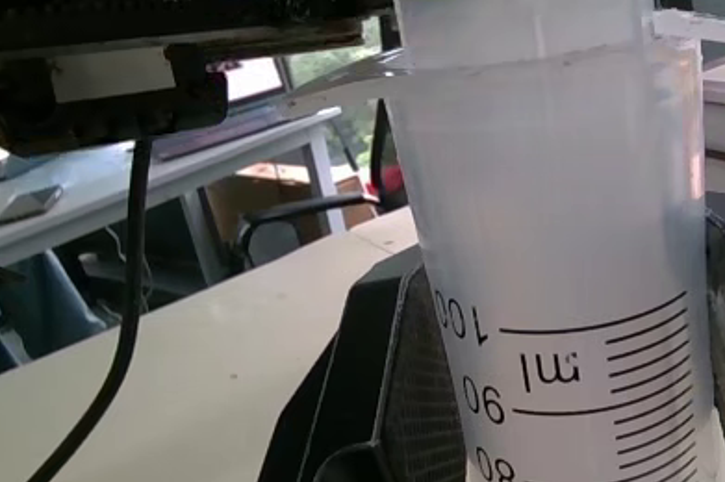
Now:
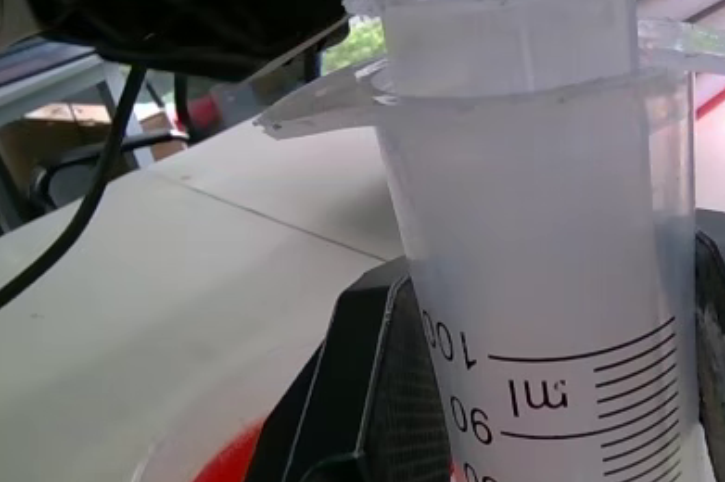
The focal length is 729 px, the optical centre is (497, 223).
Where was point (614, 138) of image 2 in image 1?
moved
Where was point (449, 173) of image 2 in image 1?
moved
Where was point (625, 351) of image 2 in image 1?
moved
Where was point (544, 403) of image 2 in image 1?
moved
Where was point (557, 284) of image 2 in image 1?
moved
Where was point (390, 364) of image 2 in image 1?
on the gripper
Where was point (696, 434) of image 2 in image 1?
on the gripper
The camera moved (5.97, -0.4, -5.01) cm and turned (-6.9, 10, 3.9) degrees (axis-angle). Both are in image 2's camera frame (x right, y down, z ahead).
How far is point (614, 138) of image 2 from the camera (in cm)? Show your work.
Match in image 1: it moved, so can't triangulate
Estimated depth ≈ 7.2 cm
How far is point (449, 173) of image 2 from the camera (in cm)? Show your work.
Match in image 1: it moved, so can't triangulate
Estimated depth ≈ 7.5 cm
